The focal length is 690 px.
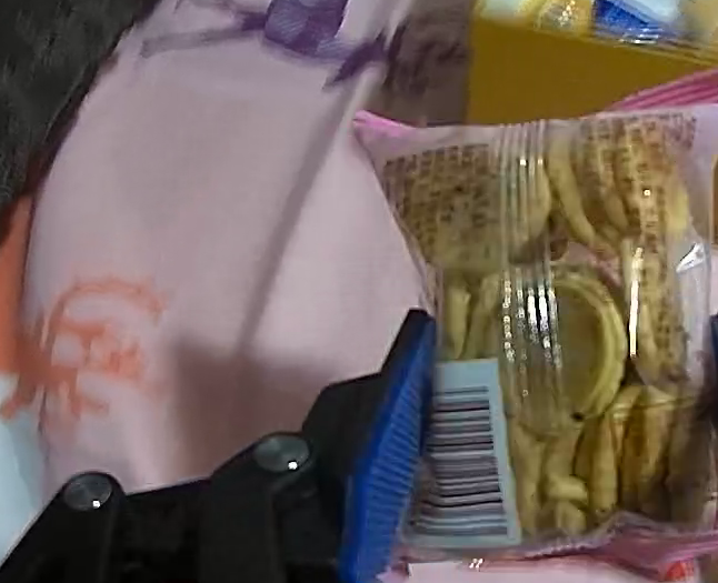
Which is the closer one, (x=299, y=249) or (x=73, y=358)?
(x=73, y=358)

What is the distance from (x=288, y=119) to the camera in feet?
1.31

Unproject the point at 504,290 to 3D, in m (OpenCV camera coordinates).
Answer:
(0.024, 0.000, 0.112)

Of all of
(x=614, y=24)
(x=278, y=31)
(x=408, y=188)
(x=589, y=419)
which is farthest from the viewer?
(x=278, y=31)

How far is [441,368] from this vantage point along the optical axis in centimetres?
11.5

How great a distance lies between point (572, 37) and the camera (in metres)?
0.24

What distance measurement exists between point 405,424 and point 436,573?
0.594ft

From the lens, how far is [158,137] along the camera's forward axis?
1.302 ft

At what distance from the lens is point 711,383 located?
0.10 m

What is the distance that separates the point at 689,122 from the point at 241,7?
420 millimetres

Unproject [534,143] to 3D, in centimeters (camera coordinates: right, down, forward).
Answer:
(3.2, -2.7, 11.9)

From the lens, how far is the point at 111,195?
36.6 cm

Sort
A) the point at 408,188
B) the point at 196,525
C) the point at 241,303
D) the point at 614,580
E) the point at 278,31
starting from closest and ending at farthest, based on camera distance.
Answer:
the point at 196,525 → the point at 408,188 → the point at 614,580 → the point at 241,303 → the point at 278,31

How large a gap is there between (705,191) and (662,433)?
0.05 metres

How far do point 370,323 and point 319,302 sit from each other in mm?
27

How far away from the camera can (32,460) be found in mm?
286

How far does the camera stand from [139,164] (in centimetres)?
38.3

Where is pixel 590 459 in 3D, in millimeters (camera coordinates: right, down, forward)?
(35, 27, 102)

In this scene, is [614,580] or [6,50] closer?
[614,580]

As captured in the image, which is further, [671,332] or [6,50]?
[6,50]

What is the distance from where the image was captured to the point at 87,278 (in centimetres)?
32.7

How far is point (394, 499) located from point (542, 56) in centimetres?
21.9

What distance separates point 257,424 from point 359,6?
1.033ft
